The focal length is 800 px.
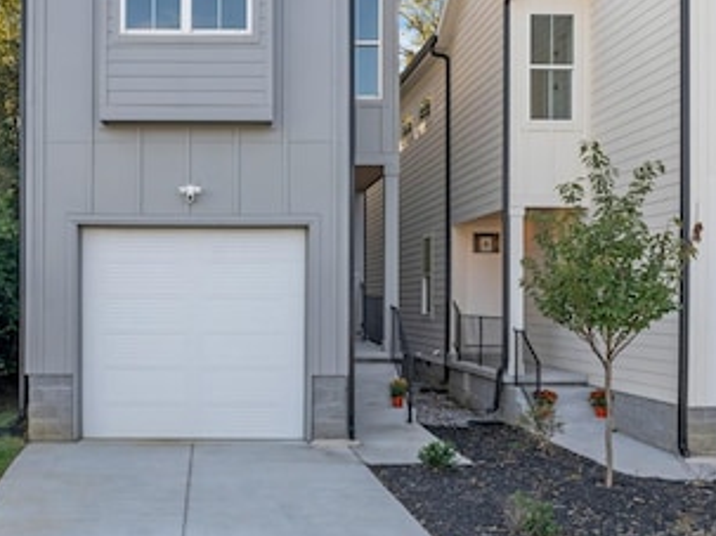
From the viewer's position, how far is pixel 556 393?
11016 mm

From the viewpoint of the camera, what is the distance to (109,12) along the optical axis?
26.4 feet

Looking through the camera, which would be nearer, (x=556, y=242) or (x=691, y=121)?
(x=556, y=242)

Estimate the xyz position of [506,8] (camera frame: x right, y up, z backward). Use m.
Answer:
(2.00, 3.63, -11.54)

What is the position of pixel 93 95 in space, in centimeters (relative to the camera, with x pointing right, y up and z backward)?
(-283, 186, -817)

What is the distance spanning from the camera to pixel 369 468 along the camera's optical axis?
7816 millimetres

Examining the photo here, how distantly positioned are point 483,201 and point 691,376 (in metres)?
4.17

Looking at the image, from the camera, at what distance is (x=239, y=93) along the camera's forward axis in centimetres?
826

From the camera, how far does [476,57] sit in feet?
42.4

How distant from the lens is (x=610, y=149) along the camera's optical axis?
1100 cm

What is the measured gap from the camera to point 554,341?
12.5 metres

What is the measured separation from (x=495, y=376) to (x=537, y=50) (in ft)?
15.0

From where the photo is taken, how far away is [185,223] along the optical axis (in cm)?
844

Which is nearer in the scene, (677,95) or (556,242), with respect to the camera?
(556,242)

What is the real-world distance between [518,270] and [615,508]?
16.8 ft

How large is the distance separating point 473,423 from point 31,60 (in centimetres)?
726

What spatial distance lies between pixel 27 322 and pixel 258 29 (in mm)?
4004

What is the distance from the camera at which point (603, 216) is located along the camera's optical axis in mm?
7531

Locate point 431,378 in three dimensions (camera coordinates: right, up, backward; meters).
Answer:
(1.19, -1.92, -14.53)

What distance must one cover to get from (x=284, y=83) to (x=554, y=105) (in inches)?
186
